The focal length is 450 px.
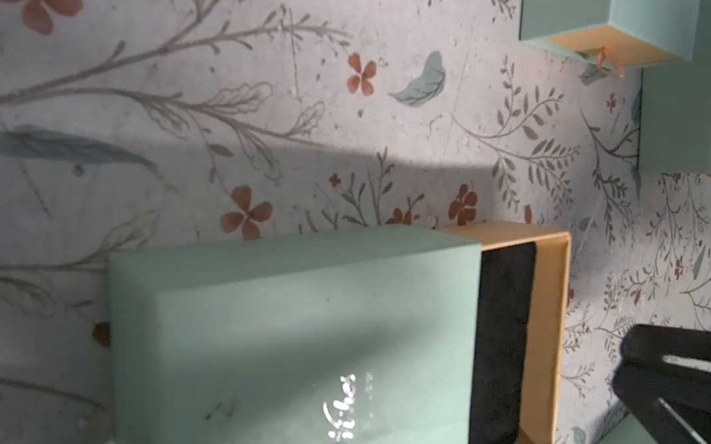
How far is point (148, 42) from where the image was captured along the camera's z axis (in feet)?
0.32

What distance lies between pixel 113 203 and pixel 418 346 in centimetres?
7.6

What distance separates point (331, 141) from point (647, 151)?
23.2 centimetres

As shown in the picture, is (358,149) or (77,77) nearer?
(77,77)

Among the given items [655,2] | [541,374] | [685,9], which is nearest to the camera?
[541,374]

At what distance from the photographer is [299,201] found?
0.13m

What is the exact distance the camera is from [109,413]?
103mm

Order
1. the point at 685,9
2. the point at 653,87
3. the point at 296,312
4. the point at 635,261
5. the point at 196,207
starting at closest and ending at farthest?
1. the point at 296,312
2. the point at 196,207
3. the point at 685,9
4. the point at 653,87
5. the point at 635,261

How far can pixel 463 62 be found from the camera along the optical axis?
6.53 inches

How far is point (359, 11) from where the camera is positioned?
134mm

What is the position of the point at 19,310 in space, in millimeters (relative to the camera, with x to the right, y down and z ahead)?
(-68, 17, 89)

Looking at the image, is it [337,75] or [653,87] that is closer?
[337,75]

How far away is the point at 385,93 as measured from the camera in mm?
144

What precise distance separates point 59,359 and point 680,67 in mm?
310

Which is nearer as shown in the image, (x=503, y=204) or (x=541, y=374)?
(x=541, y=374)

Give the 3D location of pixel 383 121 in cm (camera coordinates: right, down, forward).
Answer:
(0.9, -3.0, 14.4)

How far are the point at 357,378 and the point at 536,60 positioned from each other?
15.8 centimetres

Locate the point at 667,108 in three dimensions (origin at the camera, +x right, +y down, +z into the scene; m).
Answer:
(0.178, -0.061, 0.263)

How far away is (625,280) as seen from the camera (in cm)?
29.1

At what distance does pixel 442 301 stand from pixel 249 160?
0.06m

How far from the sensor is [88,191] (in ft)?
0.31

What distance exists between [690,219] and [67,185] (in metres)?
0.42

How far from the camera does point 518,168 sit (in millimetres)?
197
